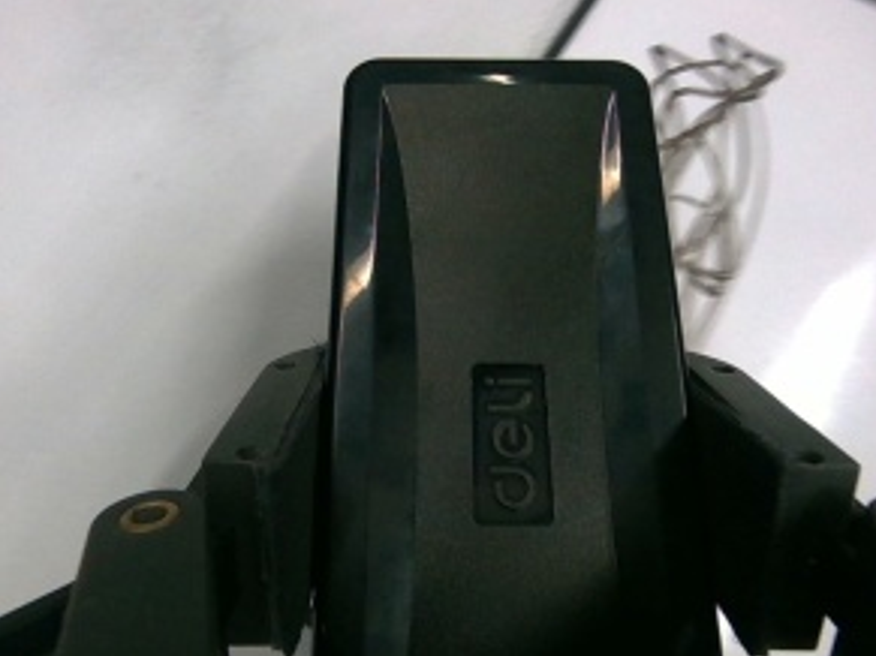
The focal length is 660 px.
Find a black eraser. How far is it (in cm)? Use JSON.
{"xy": [501, 389], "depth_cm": 7.7}
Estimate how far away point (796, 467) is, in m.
0.062
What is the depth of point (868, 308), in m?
0.146
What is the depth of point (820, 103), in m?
0.163
